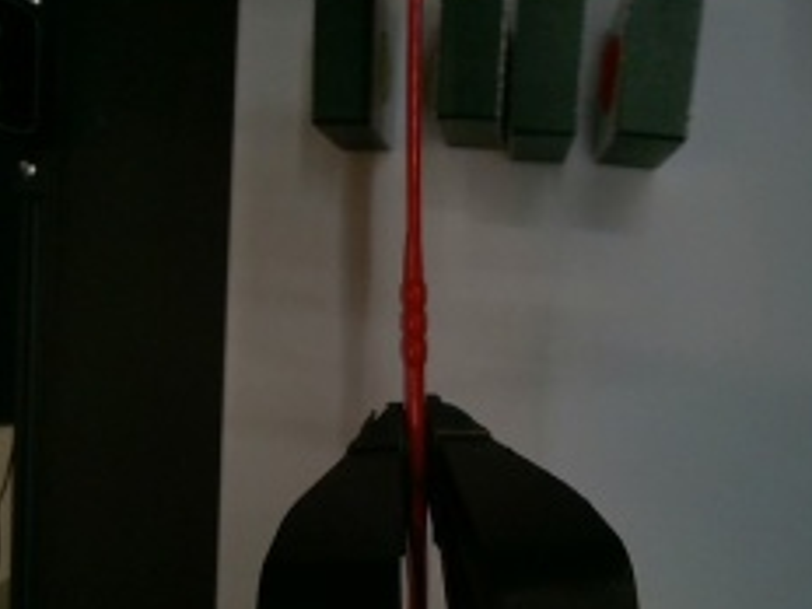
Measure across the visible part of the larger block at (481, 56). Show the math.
Physical span ≈ 2.0 cm
Edges: (442, 56), (505, 56)
Span in the image = 505 − 442 = 63 px
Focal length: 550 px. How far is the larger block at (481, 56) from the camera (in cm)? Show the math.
Distance from the camera = focal length × physical span / span in the image = 550 × 2.0 / 63 = 17.5 cm
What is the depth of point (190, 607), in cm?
23.9
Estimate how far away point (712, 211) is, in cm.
19.9
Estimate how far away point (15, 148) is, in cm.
24.7
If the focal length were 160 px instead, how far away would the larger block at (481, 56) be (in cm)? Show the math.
Distance from the camera = focal length × physical span / span in the image = 160 × 2.0 / 63 = 5.1 cm
